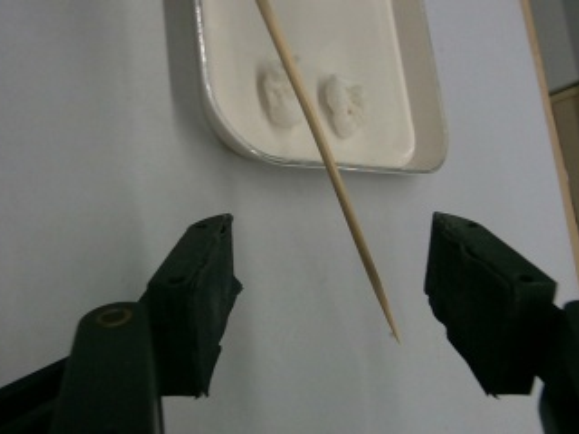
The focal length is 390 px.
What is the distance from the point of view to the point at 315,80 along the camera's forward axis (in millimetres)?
190

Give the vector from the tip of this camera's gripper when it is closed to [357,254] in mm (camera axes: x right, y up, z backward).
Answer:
(22, -11, -77)

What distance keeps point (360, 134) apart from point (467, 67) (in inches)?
6.10

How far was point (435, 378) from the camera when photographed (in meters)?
0.207

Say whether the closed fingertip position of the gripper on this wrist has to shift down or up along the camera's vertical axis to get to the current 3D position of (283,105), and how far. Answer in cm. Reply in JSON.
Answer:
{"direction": "up", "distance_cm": 5.2}

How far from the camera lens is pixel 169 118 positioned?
14.4 cm

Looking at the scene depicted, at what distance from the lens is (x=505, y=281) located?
0.067m

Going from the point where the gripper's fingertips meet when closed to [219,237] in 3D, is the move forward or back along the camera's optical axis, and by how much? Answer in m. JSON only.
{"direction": "back", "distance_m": 0.026}

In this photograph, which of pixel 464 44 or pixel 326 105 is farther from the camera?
pixel 464 44

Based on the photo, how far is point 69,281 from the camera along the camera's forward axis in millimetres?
116

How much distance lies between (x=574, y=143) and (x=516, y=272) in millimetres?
1480

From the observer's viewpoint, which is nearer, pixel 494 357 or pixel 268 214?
pixel 494 357

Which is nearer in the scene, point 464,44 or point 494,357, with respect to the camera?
point 494,357

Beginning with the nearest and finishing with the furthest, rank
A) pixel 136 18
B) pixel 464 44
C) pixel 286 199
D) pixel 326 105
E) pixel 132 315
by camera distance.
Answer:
pixel 132 315 < pixel 136 18 < pixel 286 199 < pixel 326 105 < pixel 464 44

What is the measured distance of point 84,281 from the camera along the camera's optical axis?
0.387 ft

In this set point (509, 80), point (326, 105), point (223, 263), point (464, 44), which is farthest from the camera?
point (509, 80)

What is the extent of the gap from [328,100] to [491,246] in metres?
0.128

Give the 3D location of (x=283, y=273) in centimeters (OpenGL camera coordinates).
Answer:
(-0.2, -2.3, -16.1)

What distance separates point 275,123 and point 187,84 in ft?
0.128

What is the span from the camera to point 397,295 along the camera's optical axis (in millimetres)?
201

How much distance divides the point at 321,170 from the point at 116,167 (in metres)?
0.090

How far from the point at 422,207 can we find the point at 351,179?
0.058 meters

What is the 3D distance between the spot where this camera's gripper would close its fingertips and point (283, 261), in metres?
0.053

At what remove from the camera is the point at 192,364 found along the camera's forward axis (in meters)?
0.070

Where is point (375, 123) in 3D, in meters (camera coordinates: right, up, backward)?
(0.047, 0.050, -0.212)

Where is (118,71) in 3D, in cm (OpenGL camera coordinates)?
(-5.9, 5.0, -13.6)

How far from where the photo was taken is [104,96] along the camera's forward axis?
0.131 m
